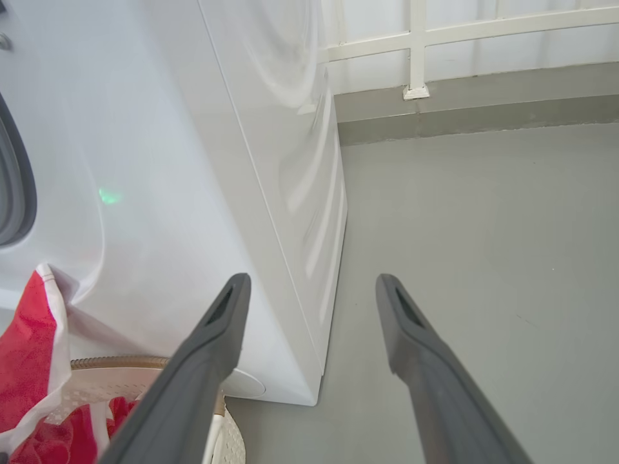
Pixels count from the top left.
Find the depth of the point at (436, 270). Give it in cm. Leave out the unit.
59.0

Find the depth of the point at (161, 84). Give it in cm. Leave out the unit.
15.6

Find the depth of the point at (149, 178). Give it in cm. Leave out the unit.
19.3

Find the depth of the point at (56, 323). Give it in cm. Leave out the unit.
29.8

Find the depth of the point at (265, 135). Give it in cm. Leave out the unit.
26.7

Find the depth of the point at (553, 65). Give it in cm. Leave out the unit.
106.2

